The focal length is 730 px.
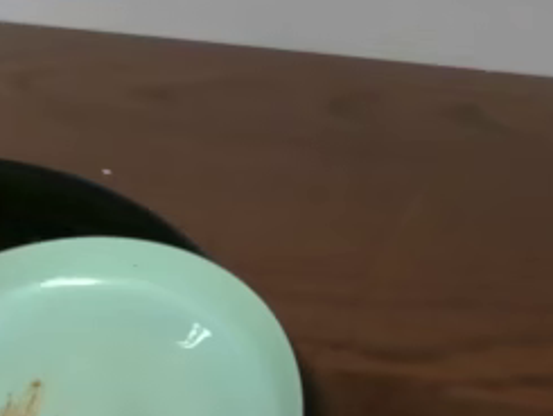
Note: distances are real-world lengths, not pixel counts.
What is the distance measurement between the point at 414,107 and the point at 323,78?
0.244 ft

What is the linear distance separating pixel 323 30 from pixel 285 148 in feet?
0.53

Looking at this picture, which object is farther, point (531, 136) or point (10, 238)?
point (531, 136)

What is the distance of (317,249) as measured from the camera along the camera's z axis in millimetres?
390

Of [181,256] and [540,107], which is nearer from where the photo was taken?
[181,256]

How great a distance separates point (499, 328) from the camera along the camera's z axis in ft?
1.17

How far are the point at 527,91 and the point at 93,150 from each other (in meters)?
0.33

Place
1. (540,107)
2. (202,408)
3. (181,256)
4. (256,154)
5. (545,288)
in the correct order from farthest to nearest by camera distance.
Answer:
1. (540,107)
2. (256,154)
3. (545,288)
4. (181,256)
5. (202,408)

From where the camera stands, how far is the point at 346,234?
1.325 ft

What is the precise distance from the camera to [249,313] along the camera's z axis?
0.967 feet

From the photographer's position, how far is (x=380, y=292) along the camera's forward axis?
1.210 ft

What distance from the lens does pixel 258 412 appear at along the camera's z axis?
27.1cm

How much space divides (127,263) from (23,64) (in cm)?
28.2

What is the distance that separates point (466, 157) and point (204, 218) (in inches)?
7.21

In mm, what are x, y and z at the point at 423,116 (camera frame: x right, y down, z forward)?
(102, -65, 523)

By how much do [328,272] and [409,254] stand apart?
4.7 centimetres

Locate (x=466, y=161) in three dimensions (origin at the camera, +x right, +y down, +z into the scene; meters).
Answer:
(0.120, -0.030, 0.479)

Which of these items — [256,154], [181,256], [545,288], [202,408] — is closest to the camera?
[202,408]

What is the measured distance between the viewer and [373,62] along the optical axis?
1.946 feet

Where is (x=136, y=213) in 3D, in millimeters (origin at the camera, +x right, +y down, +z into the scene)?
(-72, 3, 372)

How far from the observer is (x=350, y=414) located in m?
0.31

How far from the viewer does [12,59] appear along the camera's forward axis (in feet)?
1.77

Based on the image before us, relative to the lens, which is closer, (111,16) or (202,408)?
(202,408)
